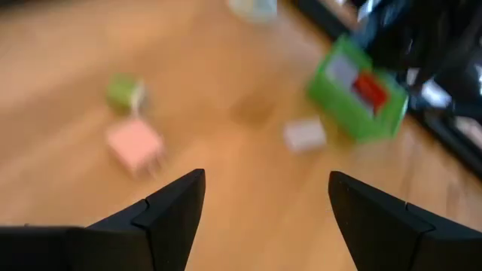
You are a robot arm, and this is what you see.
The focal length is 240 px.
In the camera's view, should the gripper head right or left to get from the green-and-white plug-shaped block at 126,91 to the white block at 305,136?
right

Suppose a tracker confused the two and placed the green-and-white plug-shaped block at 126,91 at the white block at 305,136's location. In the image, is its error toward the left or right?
right

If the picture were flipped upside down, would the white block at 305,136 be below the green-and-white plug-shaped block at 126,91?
no

